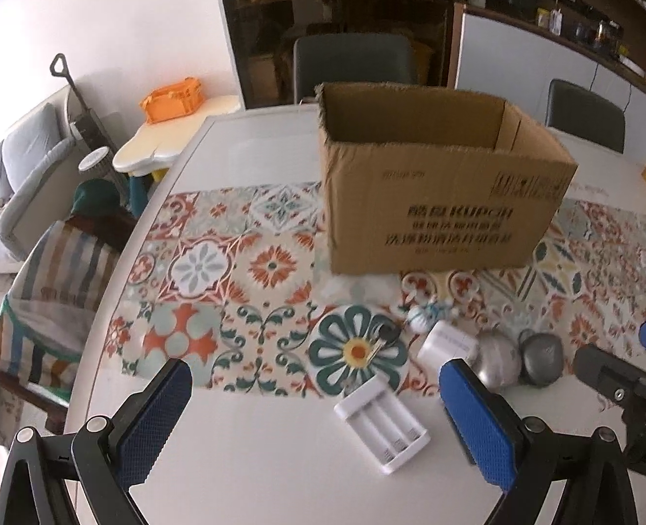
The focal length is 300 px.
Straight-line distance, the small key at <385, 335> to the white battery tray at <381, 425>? ~0.08 m
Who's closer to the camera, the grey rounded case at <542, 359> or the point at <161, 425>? the point at <161, 425>
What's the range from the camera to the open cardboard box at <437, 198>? ~0.22 m
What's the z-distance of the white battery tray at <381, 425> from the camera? ~0.22 m
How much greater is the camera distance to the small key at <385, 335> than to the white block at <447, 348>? ~0.05 m
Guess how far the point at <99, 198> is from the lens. ~0.38 m
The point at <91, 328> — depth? ~0.29 m
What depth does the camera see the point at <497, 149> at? ~0.32 m
